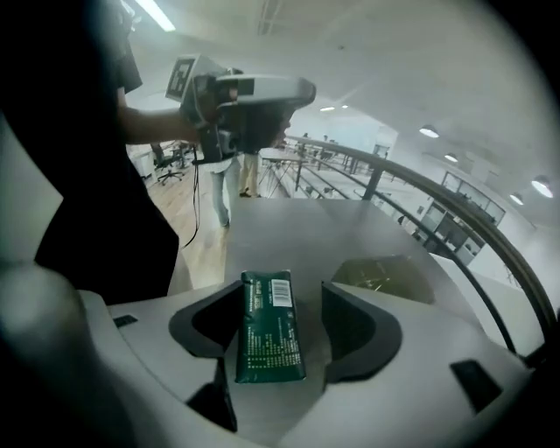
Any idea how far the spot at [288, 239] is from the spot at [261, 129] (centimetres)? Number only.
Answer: 31.4
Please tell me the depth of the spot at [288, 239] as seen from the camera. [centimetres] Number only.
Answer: 41.9
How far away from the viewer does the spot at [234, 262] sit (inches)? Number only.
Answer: 12.6
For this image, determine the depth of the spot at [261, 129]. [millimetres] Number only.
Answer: 189
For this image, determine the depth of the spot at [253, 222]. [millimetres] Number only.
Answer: 464
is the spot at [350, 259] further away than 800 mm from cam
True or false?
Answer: False.
